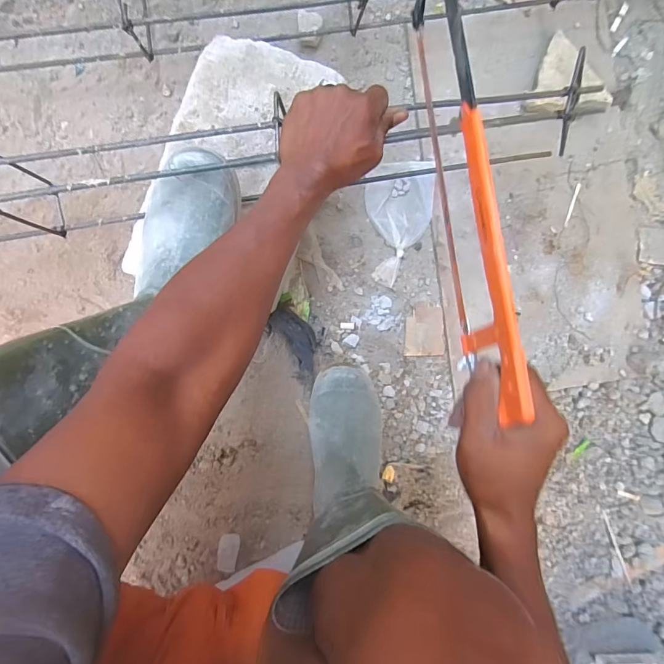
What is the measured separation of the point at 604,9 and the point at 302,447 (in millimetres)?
808

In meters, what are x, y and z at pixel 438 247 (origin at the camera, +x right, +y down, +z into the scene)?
(0.162, -0.129, 0.594)

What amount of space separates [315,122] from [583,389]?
555 millimetres

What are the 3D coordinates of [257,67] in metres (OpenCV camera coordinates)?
(-0.096, -0.344, 0.506)

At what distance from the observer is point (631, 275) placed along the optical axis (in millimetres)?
615

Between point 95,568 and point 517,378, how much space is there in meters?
0.255

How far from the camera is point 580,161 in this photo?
0.602 m

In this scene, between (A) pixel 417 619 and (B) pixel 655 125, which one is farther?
(B) pixel 655 125

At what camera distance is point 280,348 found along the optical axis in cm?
57.5

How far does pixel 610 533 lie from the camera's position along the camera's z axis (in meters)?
0.615

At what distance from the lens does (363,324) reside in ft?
1.956

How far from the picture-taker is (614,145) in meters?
0.608

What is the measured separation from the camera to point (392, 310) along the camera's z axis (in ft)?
1.972

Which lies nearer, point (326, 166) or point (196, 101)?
point (326, 166)

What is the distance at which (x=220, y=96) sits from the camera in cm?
50.5

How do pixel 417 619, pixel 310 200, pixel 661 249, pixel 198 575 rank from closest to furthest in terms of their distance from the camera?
pixel 417 619 → pixel 310 200 → pixel 198 575 → pixel 661 249

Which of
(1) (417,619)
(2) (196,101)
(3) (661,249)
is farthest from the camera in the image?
(3) (661,249)

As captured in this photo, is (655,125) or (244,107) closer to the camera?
(244,107)

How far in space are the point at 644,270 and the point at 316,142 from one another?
1.906 ft

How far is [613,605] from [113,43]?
1.131 m

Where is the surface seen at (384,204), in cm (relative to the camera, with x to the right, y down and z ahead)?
(8.0, -19.6, 59.6)

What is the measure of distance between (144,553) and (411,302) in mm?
532

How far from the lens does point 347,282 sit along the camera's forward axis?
59.4cm
